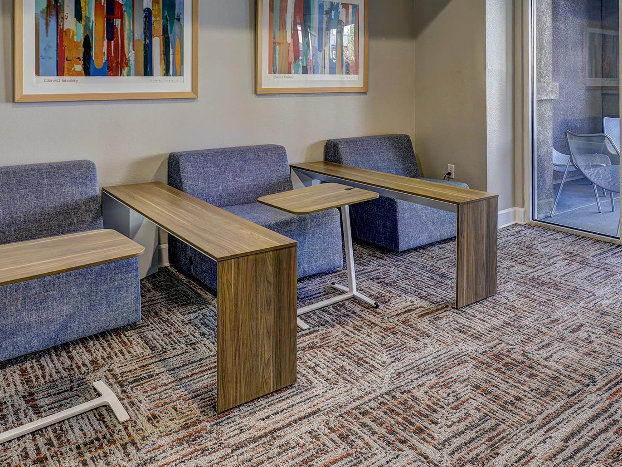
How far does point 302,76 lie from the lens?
3.66 metres

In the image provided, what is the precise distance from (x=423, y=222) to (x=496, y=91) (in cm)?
101

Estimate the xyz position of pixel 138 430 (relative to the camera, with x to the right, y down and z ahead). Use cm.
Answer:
(-49, 57, 184)

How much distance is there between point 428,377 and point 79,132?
200cm

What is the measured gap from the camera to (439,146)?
4.13 meters

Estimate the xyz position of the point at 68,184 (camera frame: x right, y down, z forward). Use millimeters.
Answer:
(-1052, -215, 2711)

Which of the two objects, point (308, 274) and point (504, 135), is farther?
point (504, 135)

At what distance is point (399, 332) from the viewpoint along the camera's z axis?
8.08 ft

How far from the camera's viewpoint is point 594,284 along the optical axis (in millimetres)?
2937

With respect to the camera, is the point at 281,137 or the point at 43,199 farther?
the point at 281,137

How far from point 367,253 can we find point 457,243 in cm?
101

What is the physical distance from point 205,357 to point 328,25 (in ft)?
7.54

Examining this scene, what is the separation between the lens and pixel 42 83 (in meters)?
2.81

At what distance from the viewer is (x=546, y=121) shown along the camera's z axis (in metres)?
3.90

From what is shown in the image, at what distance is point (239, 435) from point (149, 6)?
218 centimetres

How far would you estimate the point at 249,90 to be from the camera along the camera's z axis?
347 cm

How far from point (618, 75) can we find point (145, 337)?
9.52 feet

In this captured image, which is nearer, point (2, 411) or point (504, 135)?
point (2, 411)

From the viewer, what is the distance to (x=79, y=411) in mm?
1904

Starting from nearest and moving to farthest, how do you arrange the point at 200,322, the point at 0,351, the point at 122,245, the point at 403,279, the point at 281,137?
the point at 122,245
the point at 0,351
the point at 200,322
the point at 403,279
the point at 281,137

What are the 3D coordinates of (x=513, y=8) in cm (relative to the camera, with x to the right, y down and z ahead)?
(132, -147, 385)

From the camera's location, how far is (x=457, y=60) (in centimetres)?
388

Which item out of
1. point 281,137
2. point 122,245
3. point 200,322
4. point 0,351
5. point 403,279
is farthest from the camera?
point 281,137
